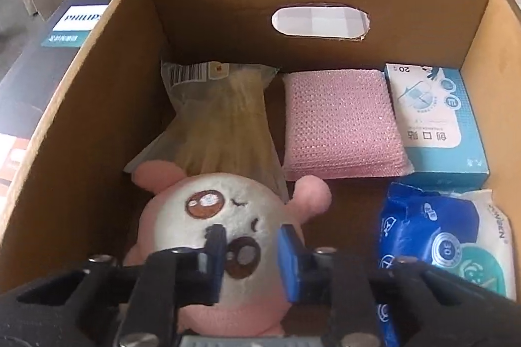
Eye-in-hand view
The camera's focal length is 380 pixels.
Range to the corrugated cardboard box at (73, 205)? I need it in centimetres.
19.7 centimetres
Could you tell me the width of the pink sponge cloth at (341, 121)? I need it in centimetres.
7.9 centimetres
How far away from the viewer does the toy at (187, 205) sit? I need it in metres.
0.196 metres
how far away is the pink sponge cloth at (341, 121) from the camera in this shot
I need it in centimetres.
26.2 centimetres
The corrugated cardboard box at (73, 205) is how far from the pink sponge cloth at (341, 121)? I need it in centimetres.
18.6 centimetres
